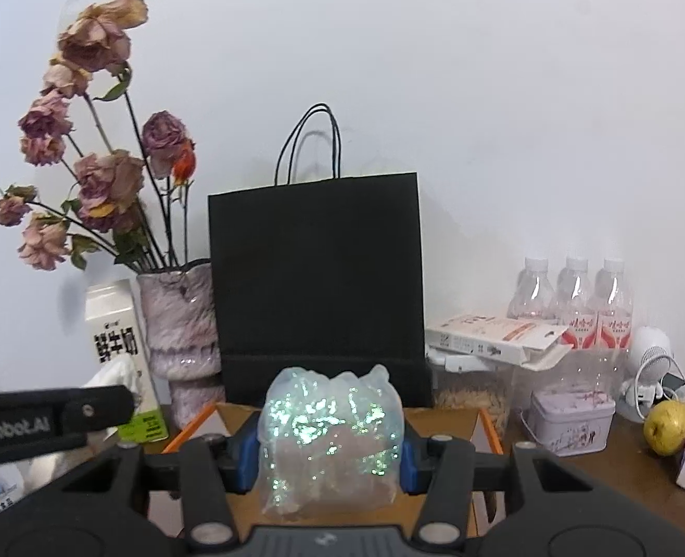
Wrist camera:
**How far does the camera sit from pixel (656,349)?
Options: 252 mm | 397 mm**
397 mm

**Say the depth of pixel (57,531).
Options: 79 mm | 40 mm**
40 mm

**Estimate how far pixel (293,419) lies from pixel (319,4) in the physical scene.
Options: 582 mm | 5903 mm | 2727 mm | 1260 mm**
582 mm

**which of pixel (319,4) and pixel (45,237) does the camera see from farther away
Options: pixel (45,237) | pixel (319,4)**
pixel (319,4)

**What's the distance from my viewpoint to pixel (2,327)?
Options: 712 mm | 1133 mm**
712 mm

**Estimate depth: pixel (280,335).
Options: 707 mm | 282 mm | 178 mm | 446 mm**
446 mm

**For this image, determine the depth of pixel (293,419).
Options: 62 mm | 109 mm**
109 mm

